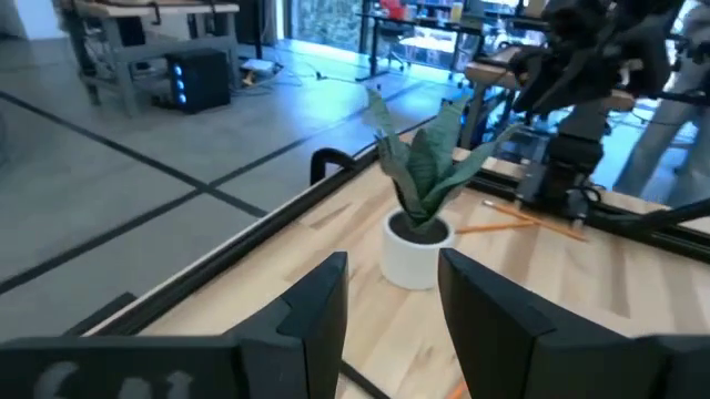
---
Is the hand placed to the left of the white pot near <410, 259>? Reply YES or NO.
YES
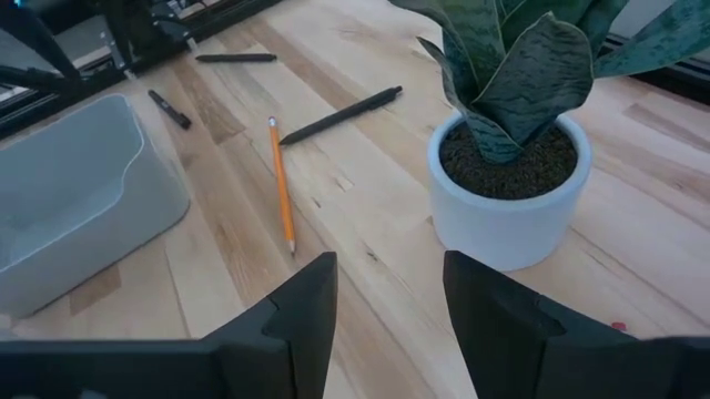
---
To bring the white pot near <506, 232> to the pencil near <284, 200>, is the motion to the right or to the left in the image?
left
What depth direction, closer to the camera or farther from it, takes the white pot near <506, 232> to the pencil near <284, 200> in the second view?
farther
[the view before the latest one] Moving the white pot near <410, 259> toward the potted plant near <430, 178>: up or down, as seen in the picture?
up
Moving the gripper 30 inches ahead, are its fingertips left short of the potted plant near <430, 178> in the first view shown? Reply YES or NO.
NO
